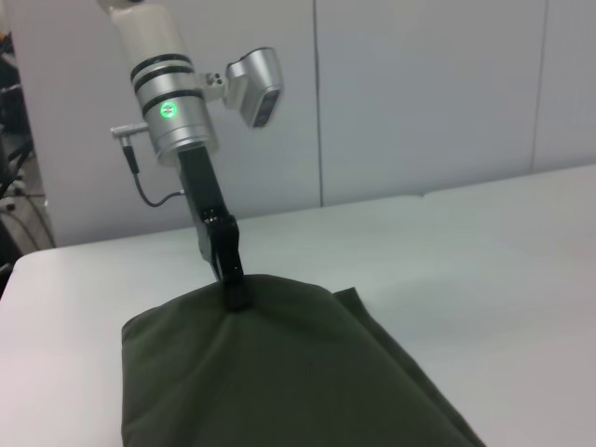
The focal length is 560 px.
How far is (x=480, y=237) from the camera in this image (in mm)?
731

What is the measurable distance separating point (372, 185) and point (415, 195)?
79 millimetres

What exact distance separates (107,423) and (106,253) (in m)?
0.368

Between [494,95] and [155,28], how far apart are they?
0.642 m

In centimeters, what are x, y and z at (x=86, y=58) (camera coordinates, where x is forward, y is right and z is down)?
(76.3, -29.1, -22.4)

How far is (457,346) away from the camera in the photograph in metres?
0.493

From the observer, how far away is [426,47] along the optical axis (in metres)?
0.877

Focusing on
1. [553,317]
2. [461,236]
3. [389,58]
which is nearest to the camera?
[553,317]

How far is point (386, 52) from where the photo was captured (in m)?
0.863

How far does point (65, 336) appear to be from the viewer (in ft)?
1.833

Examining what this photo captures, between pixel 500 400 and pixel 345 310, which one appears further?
pixel 345 310

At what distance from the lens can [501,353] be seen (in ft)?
1.571

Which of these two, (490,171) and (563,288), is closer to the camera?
(563,288)

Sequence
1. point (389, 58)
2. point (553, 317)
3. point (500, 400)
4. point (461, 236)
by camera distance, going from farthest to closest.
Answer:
point (389, 58), point (461, 236), point (553, 317), point (500, 400)

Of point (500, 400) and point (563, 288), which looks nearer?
point (500, 400)

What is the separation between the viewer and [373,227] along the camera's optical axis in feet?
2.598

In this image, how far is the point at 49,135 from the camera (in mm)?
785

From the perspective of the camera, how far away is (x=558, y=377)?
1.450 feet

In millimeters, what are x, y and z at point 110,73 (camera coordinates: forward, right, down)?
(777, -263, -208)

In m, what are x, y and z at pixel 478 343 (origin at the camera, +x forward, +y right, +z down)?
(0.495, 0.152, 0.103)

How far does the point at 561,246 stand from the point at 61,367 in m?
0.564

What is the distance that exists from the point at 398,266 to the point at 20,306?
0.425m

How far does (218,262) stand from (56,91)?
463 mm
